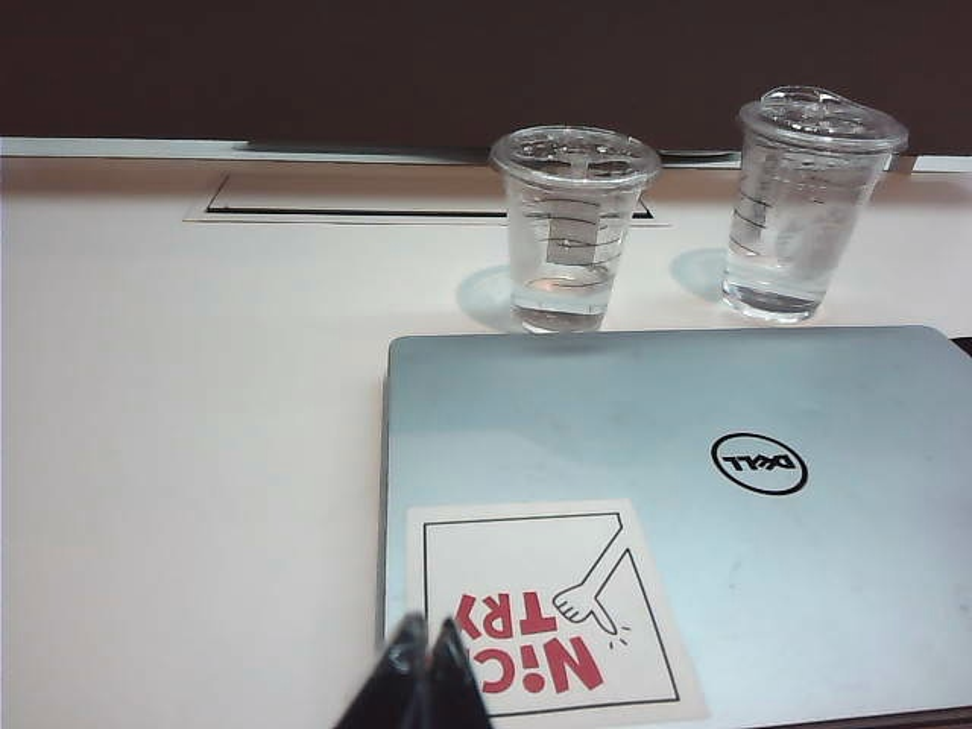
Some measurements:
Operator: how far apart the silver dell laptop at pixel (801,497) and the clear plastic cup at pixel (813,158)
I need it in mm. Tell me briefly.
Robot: 207 mm or so.
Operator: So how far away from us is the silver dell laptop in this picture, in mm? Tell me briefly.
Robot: The depth is 288 mm.
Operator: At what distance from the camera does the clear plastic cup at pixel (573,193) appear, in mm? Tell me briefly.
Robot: Maybe 363 mm.
